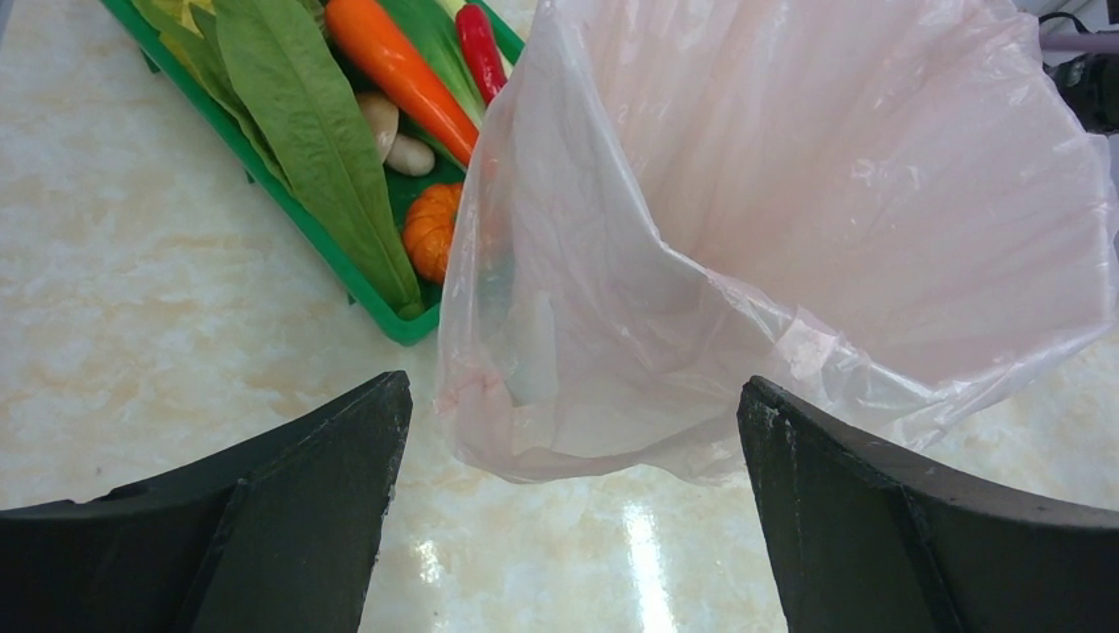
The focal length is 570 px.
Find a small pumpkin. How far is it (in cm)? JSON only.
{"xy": [429, 220], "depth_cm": 39.9}
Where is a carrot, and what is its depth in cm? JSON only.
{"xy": [371, 40], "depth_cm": 39.2}
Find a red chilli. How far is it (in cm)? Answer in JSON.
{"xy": [471, 33], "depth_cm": 42.9}
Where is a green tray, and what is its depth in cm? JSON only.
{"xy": [401, 330], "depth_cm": 35.8}
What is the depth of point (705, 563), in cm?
41.0
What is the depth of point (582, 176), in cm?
17.4
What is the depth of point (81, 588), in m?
0.054
